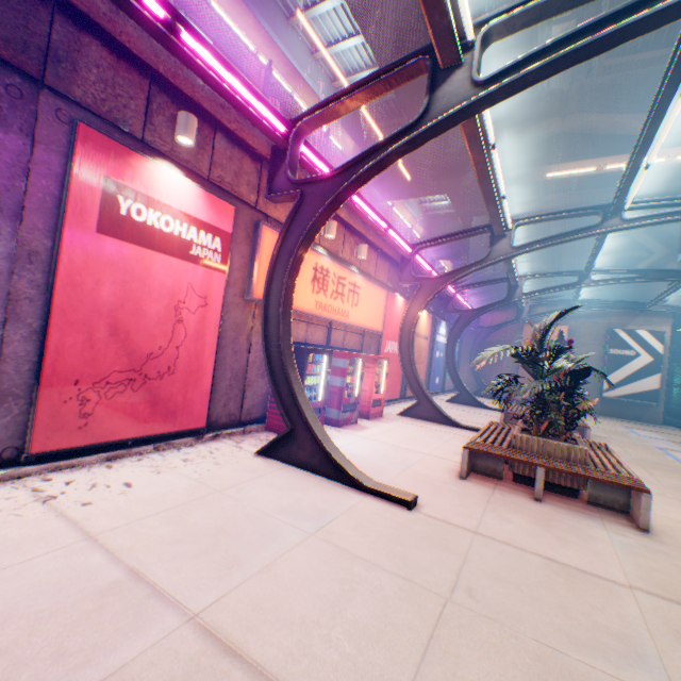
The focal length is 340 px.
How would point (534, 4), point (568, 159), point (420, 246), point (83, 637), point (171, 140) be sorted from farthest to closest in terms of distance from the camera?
point (568, 159)
point (420, 246)
point (171, 140)
point (534, 4)
point (83, 637)

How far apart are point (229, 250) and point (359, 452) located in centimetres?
482

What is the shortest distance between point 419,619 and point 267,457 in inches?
154

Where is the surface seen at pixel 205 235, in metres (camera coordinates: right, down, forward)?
(-2.42, -1.89, 6.12)

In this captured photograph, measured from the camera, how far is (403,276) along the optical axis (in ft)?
41.6

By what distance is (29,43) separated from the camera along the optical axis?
399 centimetres

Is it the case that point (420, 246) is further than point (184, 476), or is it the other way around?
point (420, 246)

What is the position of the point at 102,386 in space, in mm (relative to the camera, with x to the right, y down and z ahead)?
(-3427, 667, 4906)

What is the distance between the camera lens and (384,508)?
4.65 metres

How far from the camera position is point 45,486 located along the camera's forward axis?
4.08 m

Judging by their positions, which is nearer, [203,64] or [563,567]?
[563,567]

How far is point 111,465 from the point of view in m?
4.92

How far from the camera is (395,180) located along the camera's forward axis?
2105cm

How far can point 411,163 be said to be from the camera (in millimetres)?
19234

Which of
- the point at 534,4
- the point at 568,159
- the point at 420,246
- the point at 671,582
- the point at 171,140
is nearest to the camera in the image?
the point at 671,582

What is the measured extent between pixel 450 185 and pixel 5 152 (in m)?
20.2

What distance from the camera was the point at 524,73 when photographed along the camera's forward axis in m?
4.43

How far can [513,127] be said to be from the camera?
16.5m

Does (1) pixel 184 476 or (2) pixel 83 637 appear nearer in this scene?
(2) pixel 83 637

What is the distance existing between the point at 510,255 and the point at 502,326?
14417 mm

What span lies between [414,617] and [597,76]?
21.3 m

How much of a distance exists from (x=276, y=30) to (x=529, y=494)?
1776 centimetres

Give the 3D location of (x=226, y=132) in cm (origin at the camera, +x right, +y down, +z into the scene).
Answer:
(-215, -392, 641)
